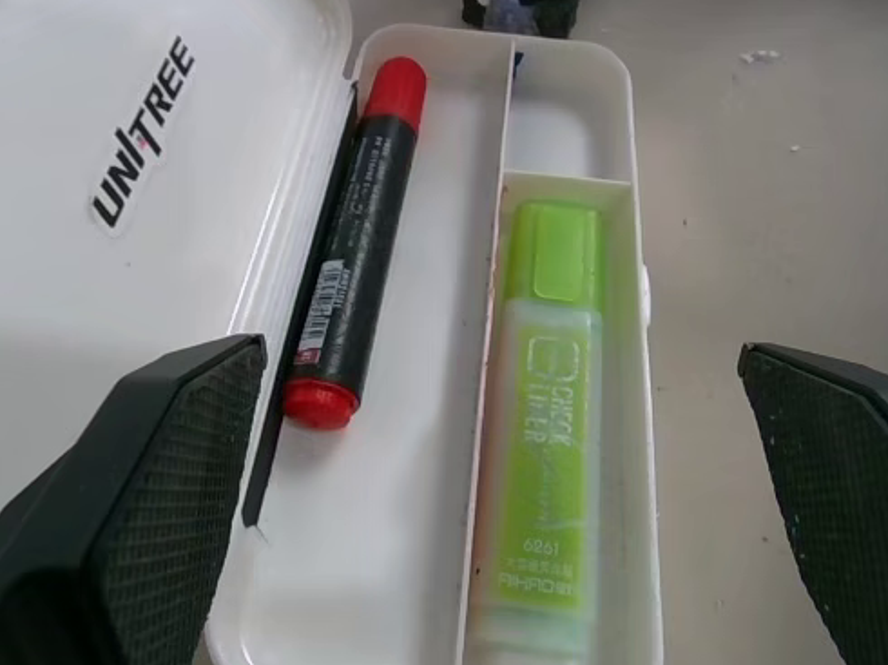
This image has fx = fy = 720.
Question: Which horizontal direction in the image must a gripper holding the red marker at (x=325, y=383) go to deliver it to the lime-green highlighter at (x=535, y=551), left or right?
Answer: Right

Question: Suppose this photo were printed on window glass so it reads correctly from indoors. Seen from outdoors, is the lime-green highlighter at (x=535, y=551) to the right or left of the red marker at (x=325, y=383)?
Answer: Left

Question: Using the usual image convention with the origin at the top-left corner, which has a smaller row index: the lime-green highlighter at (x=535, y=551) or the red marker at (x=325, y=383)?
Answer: The red marker

